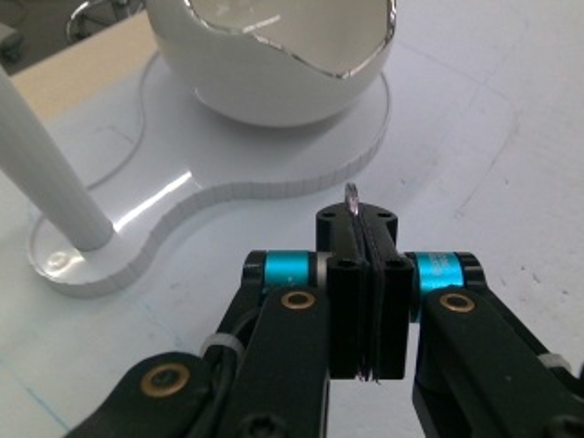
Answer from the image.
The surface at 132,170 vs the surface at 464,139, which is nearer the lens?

The surface at 132,170.

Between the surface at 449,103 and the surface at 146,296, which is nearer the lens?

The surface at 146,296.

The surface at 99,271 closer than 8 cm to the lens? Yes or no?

No.

